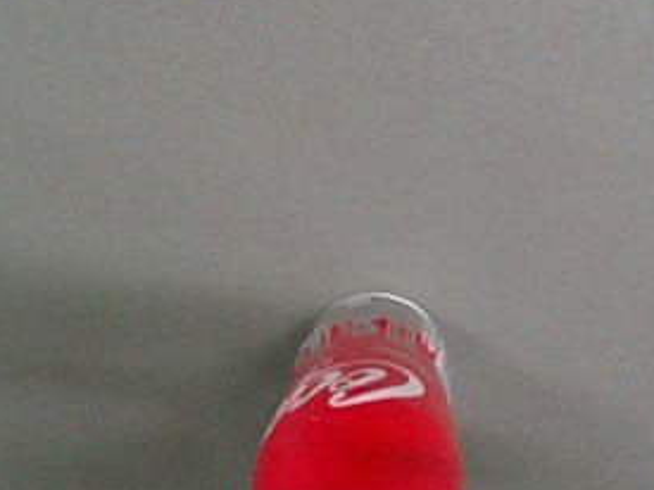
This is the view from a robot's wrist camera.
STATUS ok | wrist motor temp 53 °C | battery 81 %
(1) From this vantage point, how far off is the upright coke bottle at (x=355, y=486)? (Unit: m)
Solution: ~0.184 m
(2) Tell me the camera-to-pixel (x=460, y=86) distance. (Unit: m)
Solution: ~0.307 m
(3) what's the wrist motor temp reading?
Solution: 53 °C
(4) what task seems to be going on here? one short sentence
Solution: Possibly lining up to pick up or place a drink container, though no action is clearly visible.
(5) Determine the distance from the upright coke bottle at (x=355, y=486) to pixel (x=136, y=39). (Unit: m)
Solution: ~0.185 m
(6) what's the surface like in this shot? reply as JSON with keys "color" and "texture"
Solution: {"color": "gray", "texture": "plain and smooth-looking"}
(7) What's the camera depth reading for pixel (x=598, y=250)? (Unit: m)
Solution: ~0.314 m
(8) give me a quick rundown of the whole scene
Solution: A red drink container with white script lettering and a silvery end sits at the bottom of the frame, partly cut off. The rest is a plain gray surface with soft shadows on either side of the container. Nothing else is in view.
